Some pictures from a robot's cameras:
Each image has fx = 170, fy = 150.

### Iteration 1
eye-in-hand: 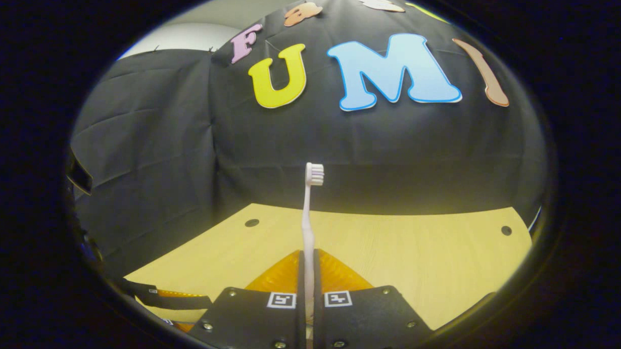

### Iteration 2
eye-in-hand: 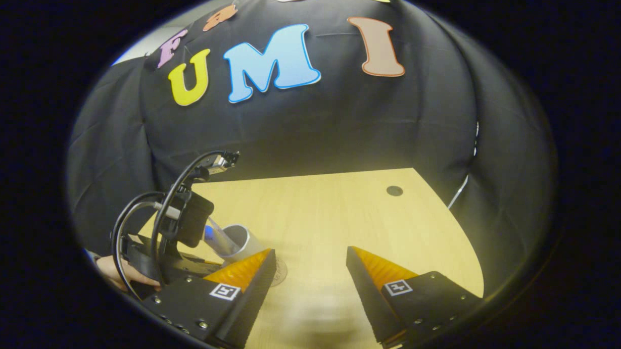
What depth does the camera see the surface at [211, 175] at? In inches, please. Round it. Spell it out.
Twenty-seven inches
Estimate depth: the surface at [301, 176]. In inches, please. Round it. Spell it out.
Twenty-five inches
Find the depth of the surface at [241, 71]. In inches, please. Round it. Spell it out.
Seventeen inches
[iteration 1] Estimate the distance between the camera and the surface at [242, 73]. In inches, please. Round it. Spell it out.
Twenty-three inches
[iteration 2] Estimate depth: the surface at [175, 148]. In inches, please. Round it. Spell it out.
Twenty-five inches
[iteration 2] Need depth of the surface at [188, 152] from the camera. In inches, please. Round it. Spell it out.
Twenty-five inches
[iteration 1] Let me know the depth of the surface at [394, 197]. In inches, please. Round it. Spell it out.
Seventeen inches
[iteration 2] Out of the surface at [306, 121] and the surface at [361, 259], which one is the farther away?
The surface at [306, 121]
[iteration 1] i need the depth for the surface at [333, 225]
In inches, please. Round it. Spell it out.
Nineteen inches
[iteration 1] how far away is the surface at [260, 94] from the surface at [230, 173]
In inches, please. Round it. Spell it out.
Nineteen inches
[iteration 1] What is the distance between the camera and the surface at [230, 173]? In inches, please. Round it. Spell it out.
Thirty-one inches
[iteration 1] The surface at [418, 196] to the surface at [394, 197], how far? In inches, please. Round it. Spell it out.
Three inches
